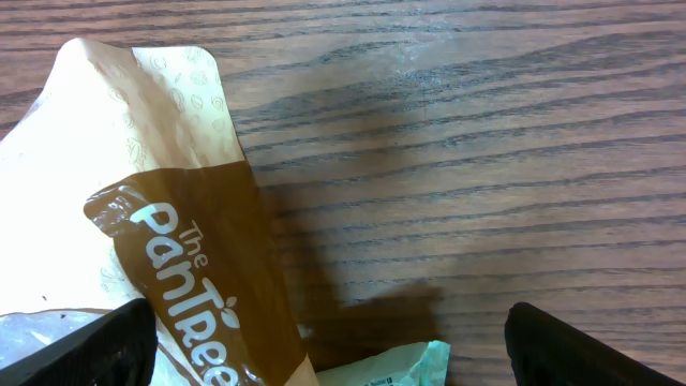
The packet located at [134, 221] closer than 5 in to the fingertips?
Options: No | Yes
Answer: Yes
